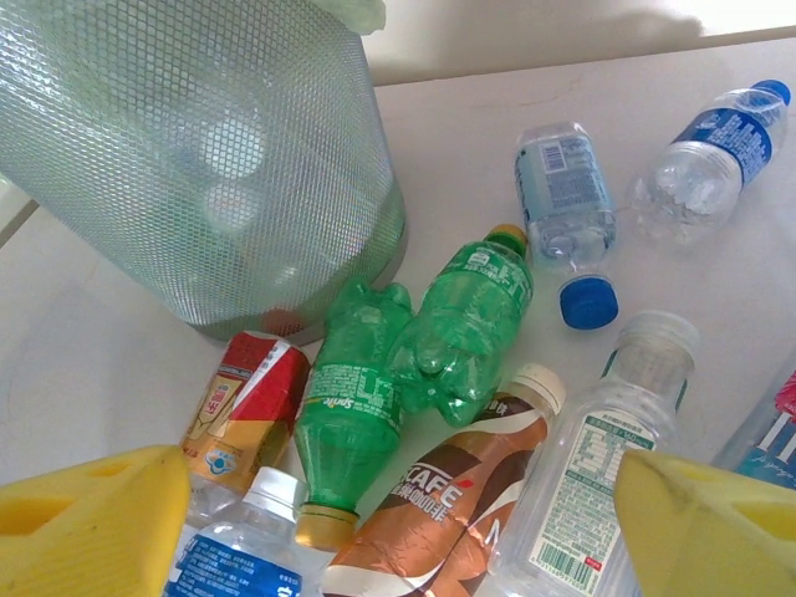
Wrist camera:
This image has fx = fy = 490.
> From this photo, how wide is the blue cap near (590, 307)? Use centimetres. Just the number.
3.2
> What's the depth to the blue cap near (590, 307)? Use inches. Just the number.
11.4
